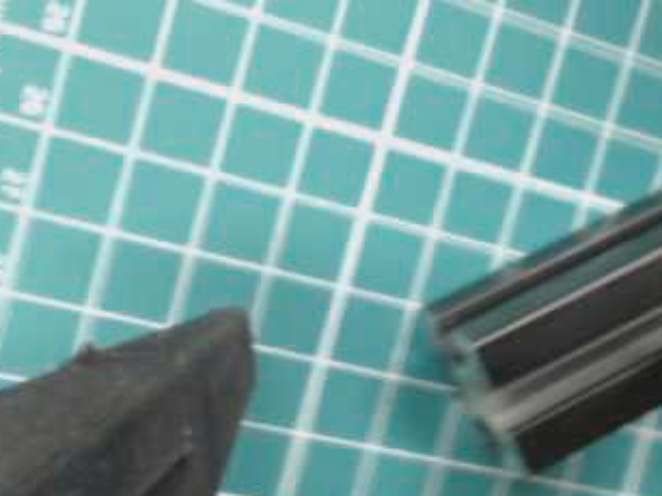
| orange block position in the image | not in the image |
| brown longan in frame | nope |
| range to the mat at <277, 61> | 0.173 meters |
